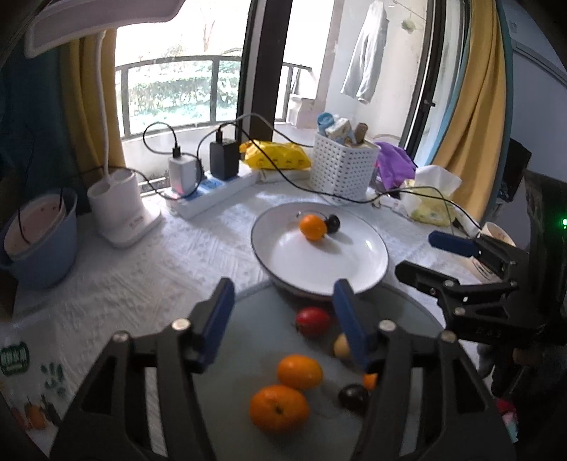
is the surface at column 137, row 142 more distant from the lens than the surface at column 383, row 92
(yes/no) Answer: no
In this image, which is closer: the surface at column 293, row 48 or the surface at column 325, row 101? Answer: surface at column 293, row 48
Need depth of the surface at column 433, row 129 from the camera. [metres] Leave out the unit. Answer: 1.12
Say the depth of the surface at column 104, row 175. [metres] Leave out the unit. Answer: 0.24
